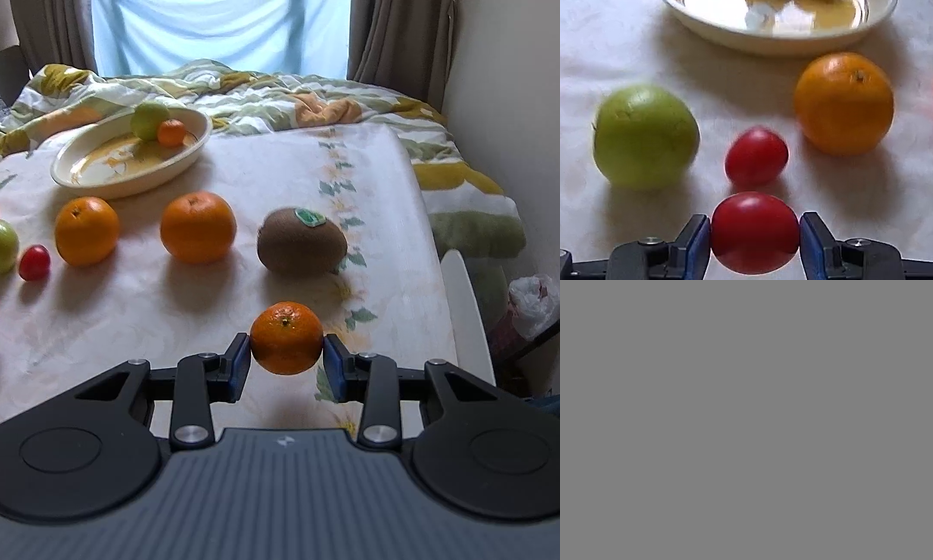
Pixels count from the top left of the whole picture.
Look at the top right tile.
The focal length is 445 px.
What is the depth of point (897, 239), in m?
0.21
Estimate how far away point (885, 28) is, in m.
0.35
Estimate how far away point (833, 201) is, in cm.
23.0
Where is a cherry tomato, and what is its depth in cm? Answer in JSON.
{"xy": [754, 232], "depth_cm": 13.0}
